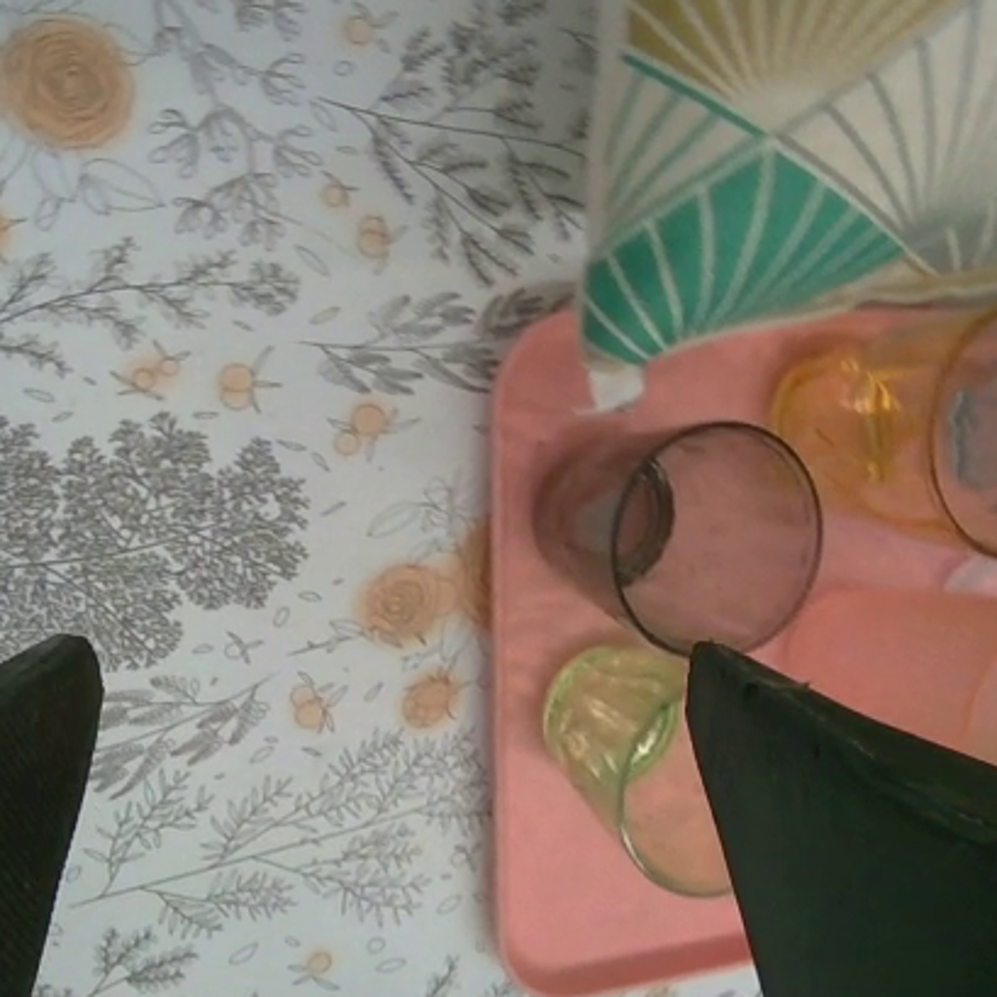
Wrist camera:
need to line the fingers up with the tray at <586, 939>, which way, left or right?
Right.

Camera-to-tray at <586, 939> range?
Approximately 0.386 m.

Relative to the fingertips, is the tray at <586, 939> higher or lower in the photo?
Lower.

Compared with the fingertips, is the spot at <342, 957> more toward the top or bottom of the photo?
Bottom.

